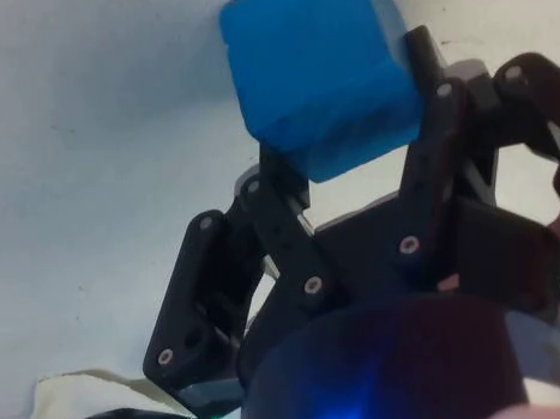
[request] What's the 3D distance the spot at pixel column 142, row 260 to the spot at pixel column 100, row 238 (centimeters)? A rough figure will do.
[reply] roughly 4 centimeters
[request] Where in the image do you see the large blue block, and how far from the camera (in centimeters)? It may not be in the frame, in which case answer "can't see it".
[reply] column 327, row 64, 21 centimeters
